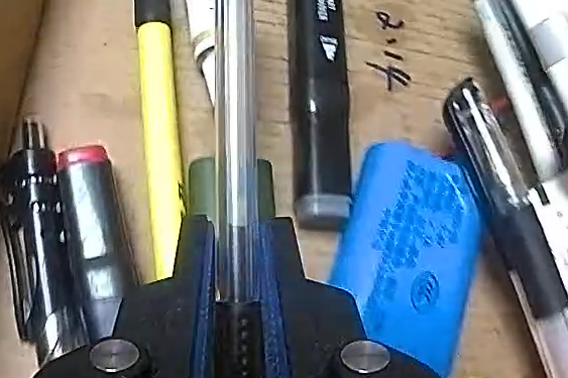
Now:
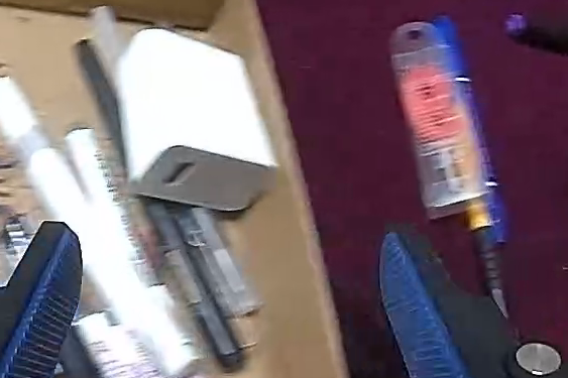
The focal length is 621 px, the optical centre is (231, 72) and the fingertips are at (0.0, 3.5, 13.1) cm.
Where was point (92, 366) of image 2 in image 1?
[545, 247]
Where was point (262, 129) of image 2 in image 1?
out of view
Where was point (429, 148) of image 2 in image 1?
out of view
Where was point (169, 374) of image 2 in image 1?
out of view
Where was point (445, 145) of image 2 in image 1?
out of view
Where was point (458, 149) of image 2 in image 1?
out of view
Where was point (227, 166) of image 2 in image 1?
out of view
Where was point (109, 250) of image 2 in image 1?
[532, 126]
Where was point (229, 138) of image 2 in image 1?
out of view
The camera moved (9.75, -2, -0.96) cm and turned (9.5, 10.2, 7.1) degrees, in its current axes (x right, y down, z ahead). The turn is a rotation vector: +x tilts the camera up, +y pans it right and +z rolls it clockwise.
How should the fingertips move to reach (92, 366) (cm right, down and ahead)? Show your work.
Match in image 1: (545, 247)
Lens distortion: too large to triangulate
Depth ≈ 15.2 cm
Right of the camera ≈ -3.8 cm
Down from the camera ≈ 8.0 cm
Offset = (right, down, depth) − fingertips = (-3.8, 8.0, 15.2) − (0.0, 3.5, 13.1) = (-3.8, 4.5, 2.1) cm
Between the fingers? no
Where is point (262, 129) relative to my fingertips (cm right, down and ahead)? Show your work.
Match in image 1: out of view, so can't triangulate
Depth ≈ 22.0 cm
Right of the camera = (x − centre x) × depth / focal length = (262 − 231) × 22.0 / 621 = 1.1 cm
Down from the camera = (y − centre y) × depth / focal length = (129 − 72) × 22.0 / 621 = 2.0 cm
Offset = (right, down, depth) − fingertips = (1.1, 2.0, 22.0) − (0.0, 3.5, 13.1) = (1.1, -1.5, 8.9) cm
Between the fingers? no
